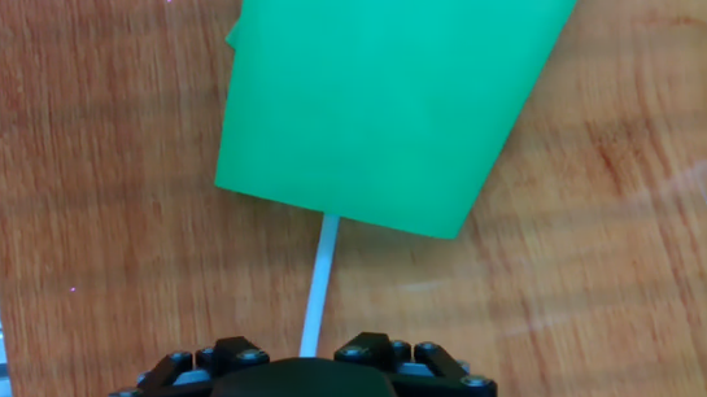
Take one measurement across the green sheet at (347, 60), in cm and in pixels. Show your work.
Physical size ≈ 13.2 cm
Opposite edges: (235, 37), (525, 97)
Apparent size = sqrt((525 - 235)^2 + (97 - 37)^2) = 296 px
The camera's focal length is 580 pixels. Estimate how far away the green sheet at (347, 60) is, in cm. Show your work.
Depth = focal length * physical size / apparent size = 580 * 13.2 / 296 = 25.9 cm
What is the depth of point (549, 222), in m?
0.285
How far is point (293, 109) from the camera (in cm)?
25.8
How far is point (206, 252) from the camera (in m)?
0.285
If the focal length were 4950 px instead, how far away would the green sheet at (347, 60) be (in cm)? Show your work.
Depth = focal length * physical size / apparent size = 4950 * 13.2 / 296 = 220.7 cm
